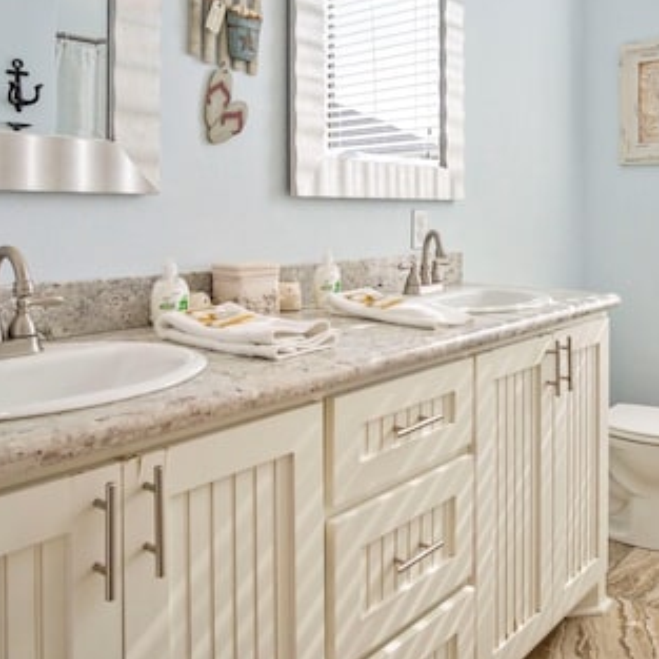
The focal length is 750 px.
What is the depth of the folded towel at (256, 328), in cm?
132.0
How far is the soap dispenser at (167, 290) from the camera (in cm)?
149.0
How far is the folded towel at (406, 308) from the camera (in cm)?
165.6
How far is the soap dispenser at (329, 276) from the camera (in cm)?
187.2
